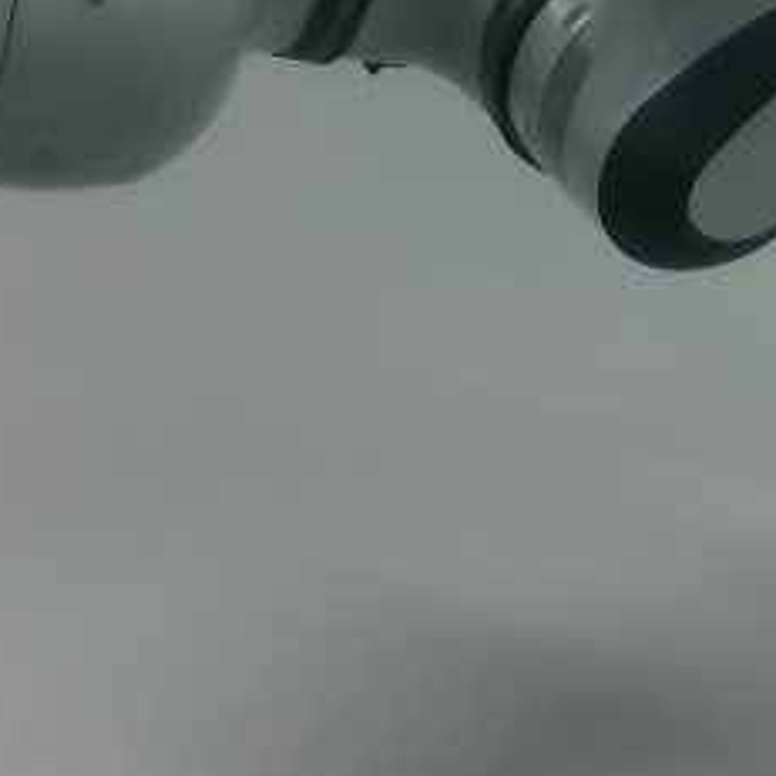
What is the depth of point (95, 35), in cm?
55.6
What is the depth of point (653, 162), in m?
0.684
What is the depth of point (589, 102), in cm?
69.7
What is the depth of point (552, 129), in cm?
71.6
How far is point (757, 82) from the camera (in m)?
0.679
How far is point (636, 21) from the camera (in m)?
0.687
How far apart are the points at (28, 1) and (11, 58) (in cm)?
1.6
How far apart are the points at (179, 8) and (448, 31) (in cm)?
20.2
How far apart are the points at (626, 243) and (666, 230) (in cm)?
1.9
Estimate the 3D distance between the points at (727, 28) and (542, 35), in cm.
7.9
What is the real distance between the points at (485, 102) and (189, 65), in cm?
20.6
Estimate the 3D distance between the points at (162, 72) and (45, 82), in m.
0.034
